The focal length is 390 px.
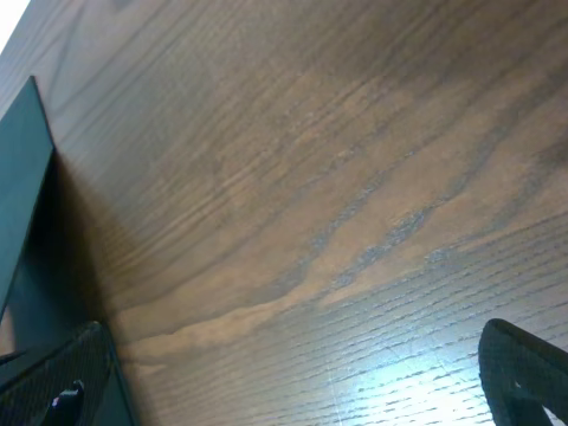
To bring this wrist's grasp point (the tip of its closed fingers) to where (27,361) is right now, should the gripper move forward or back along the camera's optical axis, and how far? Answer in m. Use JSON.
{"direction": "back", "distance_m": 0.019}

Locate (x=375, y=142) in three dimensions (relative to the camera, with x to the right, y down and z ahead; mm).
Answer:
(43, -33, 181)

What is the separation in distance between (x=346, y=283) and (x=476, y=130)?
0.092m

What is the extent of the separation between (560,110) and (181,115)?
205 mm

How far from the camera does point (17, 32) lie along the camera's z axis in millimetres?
370

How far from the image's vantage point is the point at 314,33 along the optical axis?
0.639ft

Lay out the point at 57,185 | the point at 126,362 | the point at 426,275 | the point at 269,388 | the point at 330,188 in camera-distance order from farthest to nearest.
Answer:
the point at 57,185, the point at 126,362, the point at 269,388, the point at 330,188, the point at 426,275

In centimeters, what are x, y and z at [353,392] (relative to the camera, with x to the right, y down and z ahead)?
(3.5, 9.2, 19.5)

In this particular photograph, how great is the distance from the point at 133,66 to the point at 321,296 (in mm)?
210

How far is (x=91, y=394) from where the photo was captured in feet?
0.299

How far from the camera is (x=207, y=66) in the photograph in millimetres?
236

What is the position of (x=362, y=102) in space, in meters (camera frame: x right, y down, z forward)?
(0.038, -0.053, 0.183)

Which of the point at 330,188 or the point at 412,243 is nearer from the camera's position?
the point at 412,243

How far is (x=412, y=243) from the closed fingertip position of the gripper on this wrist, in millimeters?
101

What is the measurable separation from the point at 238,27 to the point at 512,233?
0.179 m

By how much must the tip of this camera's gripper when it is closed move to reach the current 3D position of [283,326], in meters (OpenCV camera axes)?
(-0.001, 0.029, 0.122)

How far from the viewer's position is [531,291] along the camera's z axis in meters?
0.150

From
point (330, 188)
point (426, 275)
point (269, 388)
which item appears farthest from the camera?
point (269, 388)

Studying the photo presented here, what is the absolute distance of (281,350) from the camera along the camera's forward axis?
21.8 centimetres

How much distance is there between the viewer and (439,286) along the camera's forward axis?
169mm

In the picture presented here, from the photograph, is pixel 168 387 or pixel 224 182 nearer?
pixel 224 182

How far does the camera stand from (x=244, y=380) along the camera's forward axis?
23.5cm

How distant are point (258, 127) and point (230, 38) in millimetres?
57

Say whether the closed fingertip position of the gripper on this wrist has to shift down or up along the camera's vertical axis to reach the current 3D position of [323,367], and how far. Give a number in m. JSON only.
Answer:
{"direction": "down", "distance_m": 0.048}

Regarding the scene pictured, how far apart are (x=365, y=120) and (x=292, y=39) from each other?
61mm

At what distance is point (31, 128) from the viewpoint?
0.362 metres

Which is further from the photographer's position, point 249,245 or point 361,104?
point 249,245
